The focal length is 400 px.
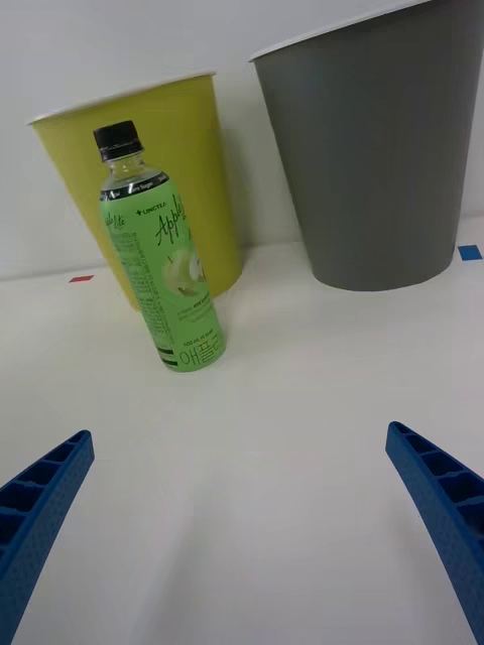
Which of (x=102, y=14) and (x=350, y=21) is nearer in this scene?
(x=350, y=21)

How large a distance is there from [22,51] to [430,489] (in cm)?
64.5

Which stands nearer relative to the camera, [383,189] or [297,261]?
[383,189]

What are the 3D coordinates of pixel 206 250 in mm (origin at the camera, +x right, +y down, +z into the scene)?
(-39, -82, 446)

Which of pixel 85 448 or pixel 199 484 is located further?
pixel 199 484

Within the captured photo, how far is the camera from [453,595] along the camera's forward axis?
0.173 m

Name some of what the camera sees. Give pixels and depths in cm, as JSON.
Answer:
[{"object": "gray bin", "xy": [383, 152], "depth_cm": 32.6}, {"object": "bottle", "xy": [162, 273], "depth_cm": 30.7}, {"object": "light green bin", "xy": [197, 142], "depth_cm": 39.4}]

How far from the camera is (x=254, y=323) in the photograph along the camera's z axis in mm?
407

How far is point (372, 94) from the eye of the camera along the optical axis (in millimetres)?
300

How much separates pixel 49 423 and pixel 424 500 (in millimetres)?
318

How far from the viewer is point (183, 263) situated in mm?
311

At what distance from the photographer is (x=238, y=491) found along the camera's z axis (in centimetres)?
24.3

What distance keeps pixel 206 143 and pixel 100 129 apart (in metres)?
0.154

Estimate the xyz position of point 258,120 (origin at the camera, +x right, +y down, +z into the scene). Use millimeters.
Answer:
(22, -251, 487)

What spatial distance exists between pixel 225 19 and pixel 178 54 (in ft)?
0.216

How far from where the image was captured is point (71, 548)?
9.28 inches

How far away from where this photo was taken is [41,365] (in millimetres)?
435

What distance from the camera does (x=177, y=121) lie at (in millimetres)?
369
